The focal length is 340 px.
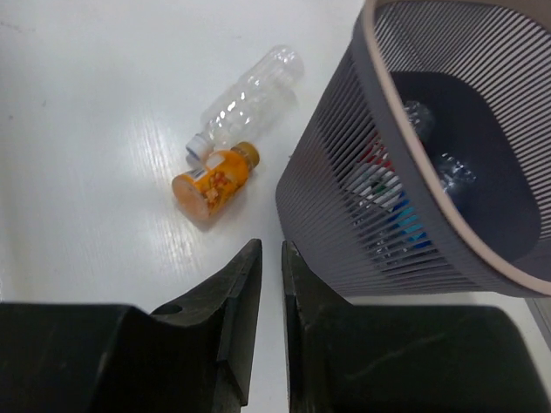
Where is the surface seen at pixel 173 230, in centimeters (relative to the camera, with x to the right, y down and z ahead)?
(-12.9, 3.0, 43.6)

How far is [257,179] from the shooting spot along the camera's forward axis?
49.0 cm

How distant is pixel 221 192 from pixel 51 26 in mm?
349

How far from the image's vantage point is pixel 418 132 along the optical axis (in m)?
0.38

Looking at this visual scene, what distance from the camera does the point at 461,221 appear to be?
17.3 cm

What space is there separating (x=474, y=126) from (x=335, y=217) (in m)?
0.23

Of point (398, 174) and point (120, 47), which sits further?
point (120, 47)

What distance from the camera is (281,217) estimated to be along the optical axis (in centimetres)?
46.8

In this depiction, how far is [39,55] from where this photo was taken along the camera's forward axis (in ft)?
1.51

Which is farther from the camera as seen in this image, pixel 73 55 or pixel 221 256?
pixel 73 55

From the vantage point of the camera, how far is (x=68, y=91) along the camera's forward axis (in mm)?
456

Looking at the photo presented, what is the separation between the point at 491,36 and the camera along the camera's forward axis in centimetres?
32.4

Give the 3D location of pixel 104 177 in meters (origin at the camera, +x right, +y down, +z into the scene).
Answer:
(-0.215, -0.037, 0.433)

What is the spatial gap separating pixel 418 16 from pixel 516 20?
0.11 metres

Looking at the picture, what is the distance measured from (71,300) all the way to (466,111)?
499 millimetres

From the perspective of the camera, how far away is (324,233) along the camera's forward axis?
343mm

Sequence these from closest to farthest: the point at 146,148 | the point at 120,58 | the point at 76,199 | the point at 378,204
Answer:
1. the point at 378,204
2. the point at 76,199
3. the point at 146,148
4. the point at 120,58

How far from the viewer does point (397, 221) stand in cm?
22.7

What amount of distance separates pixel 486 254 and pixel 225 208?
0.34 meters

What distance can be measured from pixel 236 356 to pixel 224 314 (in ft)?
0.06

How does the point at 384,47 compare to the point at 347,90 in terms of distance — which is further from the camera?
the point at 384,47

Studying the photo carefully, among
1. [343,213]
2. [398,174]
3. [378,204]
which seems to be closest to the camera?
[398,174]

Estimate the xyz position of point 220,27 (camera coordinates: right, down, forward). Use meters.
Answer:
(-0.091, -0.294, 0.558)
